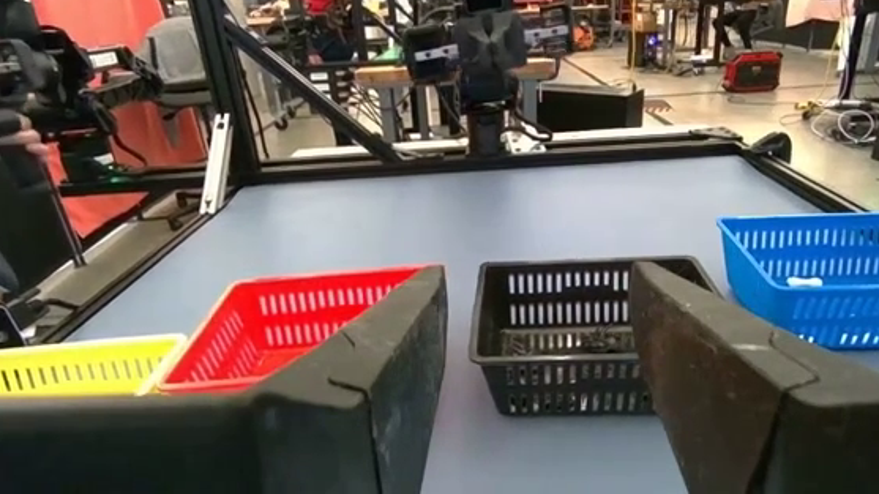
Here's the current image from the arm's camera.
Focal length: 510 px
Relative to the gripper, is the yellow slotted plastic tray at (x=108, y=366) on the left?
Yes.
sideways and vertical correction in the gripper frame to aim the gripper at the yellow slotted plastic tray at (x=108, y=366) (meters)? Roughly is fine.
Left: 0.24 m and down: 0.14 m.
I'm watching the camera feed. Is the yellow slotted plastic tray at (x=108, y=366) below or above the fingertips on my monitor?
Below.
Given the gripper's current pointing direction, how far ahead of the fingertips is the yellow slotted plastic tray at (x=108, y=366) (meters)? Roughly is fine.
Approximately 0.16 m.
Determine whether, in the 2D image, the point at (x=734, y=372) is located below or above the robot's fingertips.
Below.
